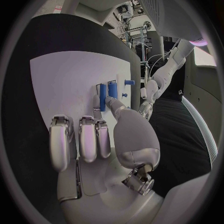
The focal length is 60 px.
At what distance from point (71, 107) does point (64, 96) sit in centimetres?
2.3

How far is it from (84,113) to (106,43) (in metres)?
0.185

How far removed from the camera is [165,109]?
153.4 cm

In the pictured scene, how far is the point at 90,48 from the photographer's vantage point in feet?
0.391

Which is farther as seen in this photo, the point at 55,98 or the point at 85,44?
the point at 85,44

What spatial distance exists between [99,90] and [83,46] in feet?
0.311

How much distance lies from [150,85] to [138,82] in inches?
7.97

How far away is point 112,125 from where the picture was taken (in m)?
0.233

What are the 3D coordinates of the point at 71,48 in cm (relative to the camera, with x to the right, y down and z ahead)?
(-7.5, -9.9, 8.6)

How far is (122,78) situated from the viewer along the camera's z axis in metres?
0.248

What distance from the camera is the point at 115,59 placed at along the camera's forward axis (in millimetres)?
203

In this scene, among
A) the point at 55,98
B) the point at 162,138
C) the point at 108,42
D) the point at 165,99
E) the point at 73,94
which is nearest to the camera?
the point at 55,98

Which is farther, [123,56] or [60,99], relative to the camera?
[123,56]

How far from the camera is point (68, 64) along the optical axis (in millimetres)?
88

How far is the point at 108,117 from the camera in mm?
212

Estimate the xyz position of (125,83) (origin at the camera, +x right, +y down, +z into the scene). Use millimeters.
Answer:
(68, -100, 263)

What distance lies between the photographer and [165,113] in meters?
1.381
